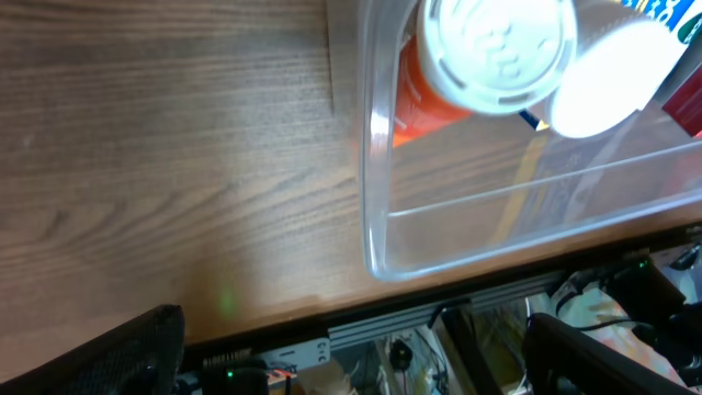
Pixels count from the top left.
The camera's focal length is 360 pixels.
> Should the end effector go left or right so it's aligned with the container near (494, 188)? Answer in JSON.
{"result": "right"}
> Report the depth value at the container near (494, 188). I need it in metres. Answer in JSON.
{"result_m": 0.302}
